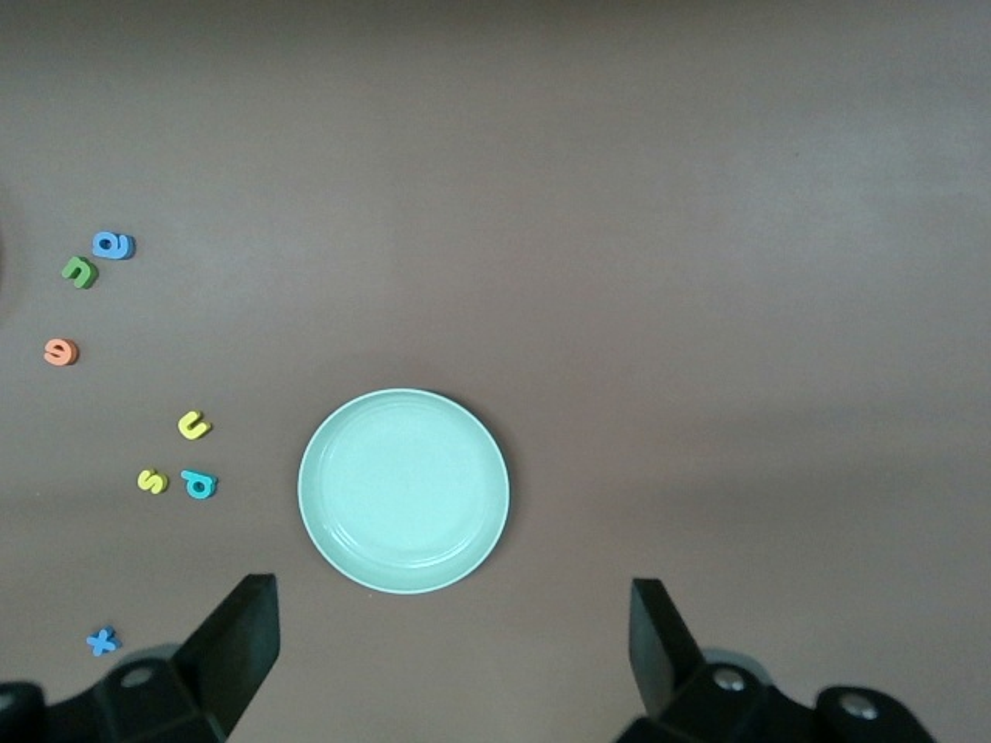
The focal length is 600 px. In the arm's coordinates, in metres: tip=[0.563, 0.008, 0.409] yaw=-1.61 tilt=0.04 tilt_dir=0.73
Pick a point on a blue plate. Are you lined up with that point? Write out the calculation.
Blue plate: at (404, 479)
Going straight down, the gripper lands at: (497, 400)
Gap right in the image ≈ -0.090 m
Gap up in the image ≈ -0.076 m
Image right, in the arm's axes = (cos(yaw), sin(yaw)) = (cos(-1.61), sin(-1.61)) = (-0.039, -0.999)
Image up, in the arm's axes = (-sin(yaw), cos(yaw)) = (0.999, -0.039)
Move = gap right × image right + gap up × image up = -0.090 × (-0.039, -0.999) + (-0.076) × (0.999, -0.039) = (-0.072, 0.093) m
Goal = tip + move = (0.563, 0.008) + (-0.072, 0.093) = (0.491, 0.101) m
Distance to move = √((-0.072)² + 0.093²) = 0.118 m
Lined up (within 0.02 m)? 0.118 ≥ 0.02, so no
